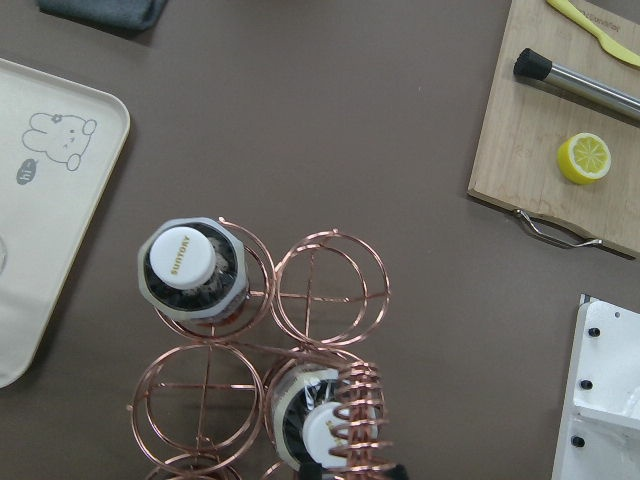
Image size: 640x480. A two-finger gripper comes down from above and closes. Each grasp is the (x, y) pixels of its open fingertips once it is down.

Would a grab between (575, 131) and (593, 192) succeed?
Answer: Yes

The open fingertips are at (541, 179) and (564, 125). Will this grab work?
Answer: No

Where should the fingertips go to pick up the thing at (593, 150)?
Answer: [[562, 133], [598, 188]]

